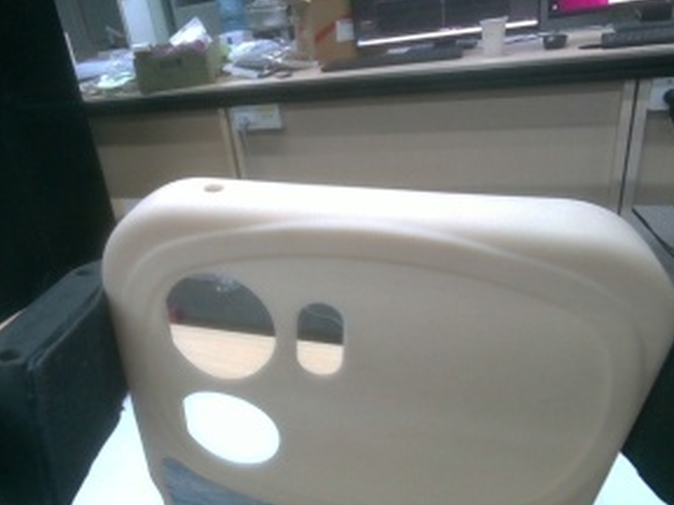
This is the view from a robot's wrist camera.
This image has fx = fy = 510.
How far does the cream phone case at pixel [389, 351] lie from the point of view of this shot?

Approx. 0.08 metres.

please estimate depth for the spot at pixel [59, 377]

Approx. 0.07 metres.

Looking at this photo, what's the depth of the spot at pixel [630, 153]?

Approx. 1.39 metres.

